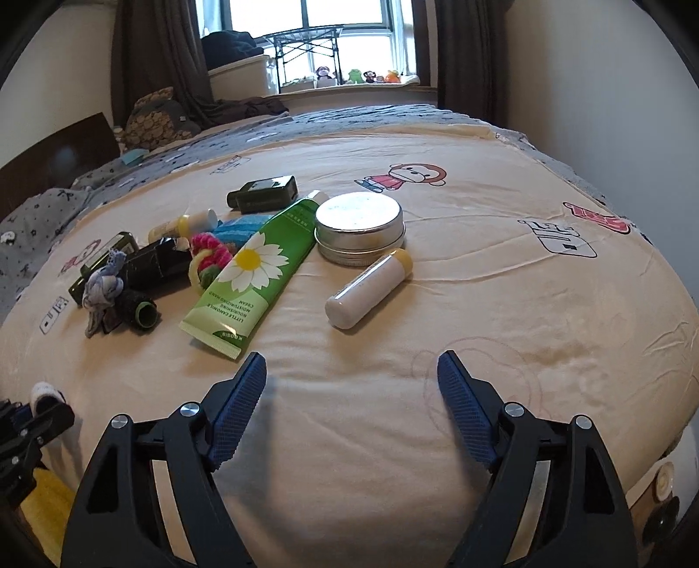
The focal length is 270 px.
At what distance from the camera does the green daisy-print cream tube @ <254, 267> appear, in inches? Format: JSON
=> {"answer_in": 6.8}
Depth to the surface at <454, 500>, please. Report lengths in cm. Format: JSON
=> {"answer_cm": 7.6}
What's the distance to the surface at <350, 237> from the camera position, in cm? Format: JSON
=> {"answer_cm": 17.4}
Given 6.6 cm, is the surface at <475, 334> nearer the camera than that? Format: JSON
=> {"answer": false}
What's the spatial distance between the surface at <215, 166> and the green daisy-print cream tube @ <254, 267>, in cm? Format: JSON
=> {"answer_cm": 43.8}
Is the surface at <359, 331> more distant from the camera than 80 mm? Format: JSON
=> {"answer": true}
